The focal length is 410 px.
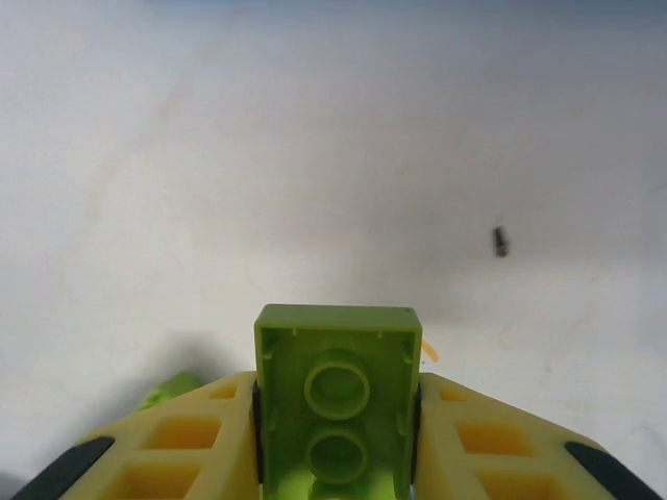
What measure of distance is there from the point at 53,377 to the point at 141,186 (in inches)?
3.81

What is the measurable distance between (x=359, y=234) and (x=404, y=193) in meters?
0.023

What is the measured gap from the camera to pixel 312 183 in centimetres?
15.9

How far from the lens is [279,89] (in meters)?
0.159

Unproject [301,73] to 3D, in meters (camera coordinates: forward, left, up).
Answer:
(0.157, 0.011, 0.068)

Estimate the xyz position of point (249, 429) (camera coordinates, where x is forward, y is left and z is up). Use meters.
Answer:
(0.068, 0.014, -0.030)

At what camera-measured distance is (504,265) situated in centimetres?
14.9

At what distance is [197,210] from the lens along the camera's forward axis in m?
0.168

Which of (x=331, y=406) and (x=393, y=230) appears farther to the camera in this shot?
(x=393, y=230)

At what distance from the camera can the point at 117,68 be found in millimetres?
170

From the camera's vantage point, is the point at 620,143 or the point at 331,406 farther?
the point at 620,143

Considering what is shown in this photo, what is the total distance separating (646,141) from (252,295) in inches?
6.02

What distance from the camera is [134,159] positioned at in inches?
6.72

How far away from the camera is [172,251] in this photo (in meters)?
0.170

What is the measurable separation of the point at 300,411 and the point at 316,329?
0.061ft

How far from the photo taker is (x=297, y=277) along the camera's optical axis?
0.162m

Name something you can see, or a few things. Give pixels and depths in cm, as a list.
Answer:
- lime green brick [336,396]: 8.2 cm
